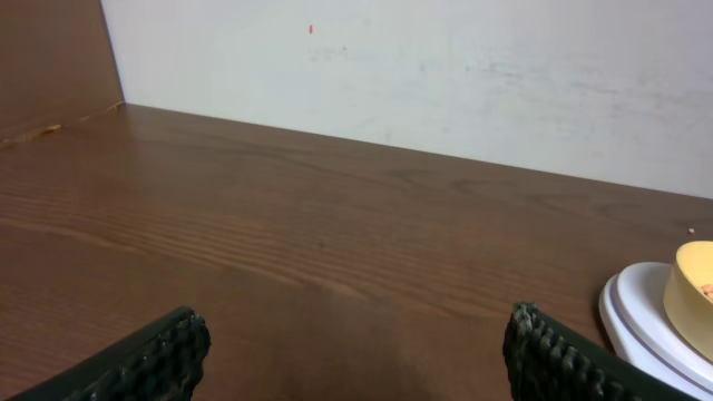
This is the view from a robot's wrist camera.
* **fingertip-to-white digital scale at x=650, y=344 displacement:** Right: 0.220 m, down: 0.143 m and forward: 0.125 m.
* **finger-to-yellow bowl at x=686, y=302 gap:** 0.290 m.
